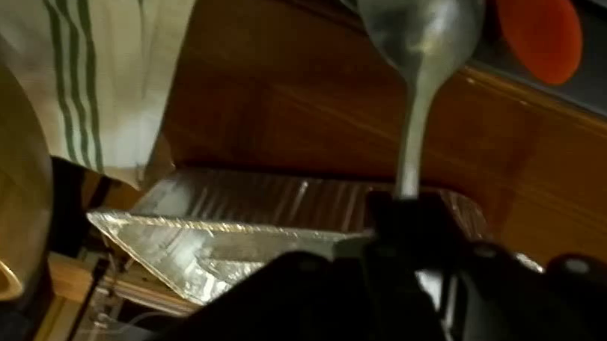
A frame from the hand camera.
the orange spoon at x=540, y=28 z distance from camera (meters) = 0.240
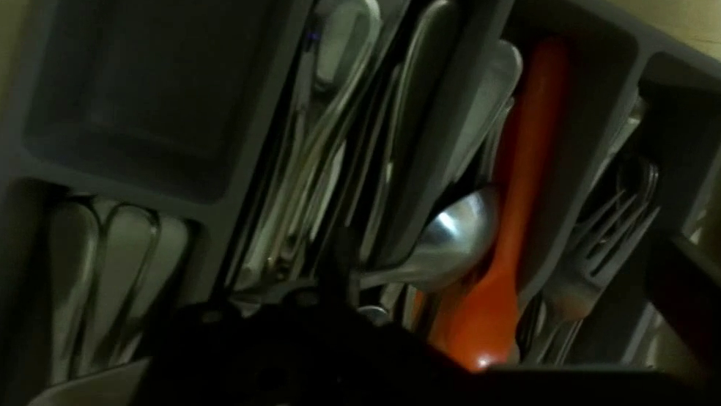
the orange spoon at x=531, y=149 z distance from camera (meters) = 0.221
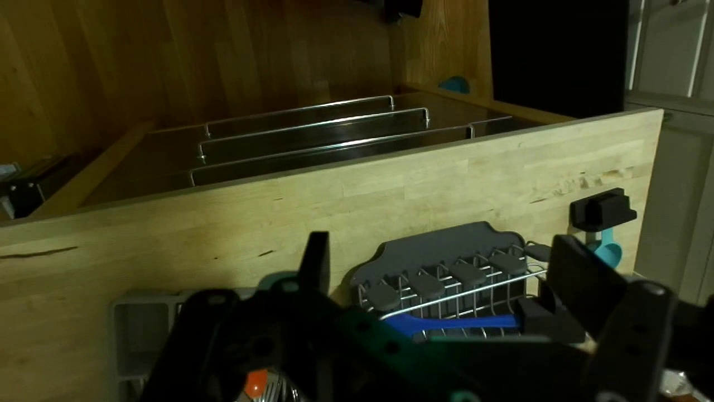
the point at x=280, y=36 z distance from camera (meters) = 1.324
